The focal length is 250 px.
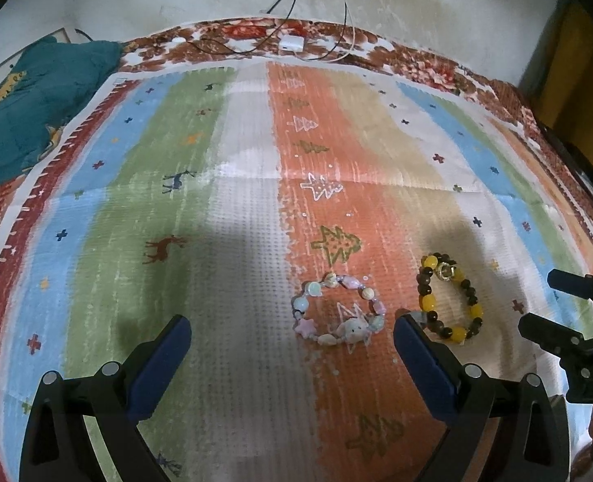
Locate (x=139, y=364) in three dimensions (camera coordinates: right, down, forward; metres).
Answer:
(-0.052, 0.040, 0.064)

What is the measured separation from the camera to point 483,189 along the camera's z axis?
29.1cm

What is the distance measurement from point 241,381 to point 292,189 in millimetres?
170

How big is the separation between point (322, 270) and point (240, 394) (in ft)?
0.348

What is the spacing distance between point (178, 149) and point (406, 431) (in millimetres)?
342

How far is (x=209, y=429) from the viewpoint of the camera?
111 millimetres

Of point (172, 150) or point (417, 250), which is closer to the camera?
point (417, 250)

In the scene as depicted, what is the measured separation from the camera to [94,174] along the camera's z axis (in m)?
0.224

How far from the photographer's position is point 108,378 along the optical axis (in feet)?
0.174

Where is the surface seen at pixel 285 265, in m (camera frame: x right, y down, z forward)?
(-0.008, 0.018, 0.186)

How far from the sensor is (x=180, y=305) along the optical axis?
0.156m

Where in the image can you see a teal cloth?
(30, 105)

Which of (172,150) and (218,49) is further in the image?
(218,49)

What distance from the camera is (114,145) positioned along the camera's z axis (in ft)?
0.845

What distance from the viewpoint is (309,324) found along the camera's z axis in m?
0.161

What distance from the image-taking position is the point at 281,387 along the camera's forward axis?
0.134 m

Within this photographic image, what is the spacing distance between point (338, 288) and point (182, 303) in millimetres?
112

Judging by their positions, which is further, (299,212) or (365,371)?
(299,212)

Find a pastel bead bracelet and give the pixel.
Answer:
[339, 311]

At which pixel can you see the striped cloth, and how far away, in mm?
(247,207), 214 mm
